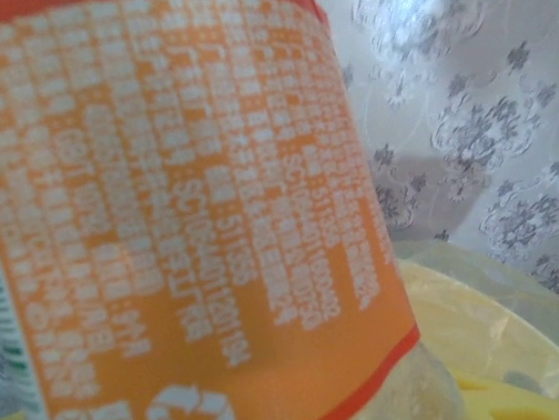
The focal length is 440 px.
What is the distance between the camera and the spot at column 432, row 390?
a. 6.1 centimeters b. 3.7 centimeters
a
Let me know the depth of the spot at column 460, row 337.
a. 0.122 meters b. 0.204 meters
b
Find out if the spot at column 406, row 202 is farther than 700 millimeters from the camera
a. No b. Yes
a
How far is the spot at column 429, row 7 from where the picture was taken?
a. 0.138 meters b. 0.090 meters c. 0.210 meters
c
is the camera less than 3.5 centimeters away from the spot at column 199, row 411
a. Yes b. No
b
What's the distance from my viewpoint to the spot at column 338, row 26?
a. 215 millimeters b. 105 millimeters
a
